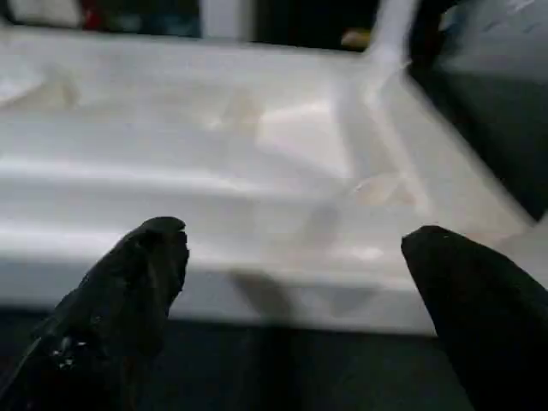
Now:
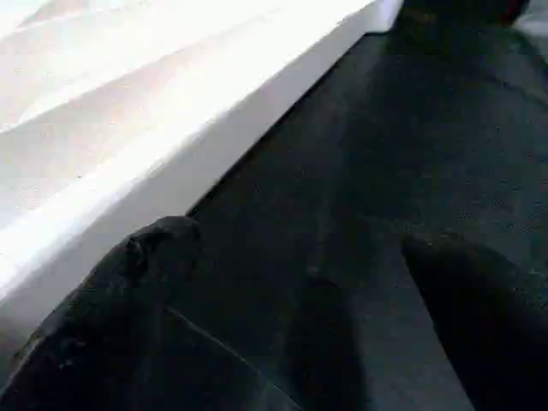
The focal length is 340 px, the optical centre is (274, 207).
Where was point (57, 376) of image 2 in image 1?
on the gripper
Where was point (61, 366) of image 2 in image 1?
on the gripper
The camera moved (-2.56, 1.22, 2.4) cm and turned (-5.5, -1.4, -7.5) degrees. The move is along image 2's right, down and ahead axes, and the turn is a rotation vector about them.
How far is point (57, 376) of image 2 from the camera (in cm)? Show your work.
Same point in image 1: it moves with the camera, so can't triangulate
Depth by eye ≈ 5.6 cm
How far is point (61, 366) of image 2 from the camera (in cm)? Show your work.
Same point in image 1: it moves with the camera, so can't triangulate
Depth by eye ≈ 5.7 cm
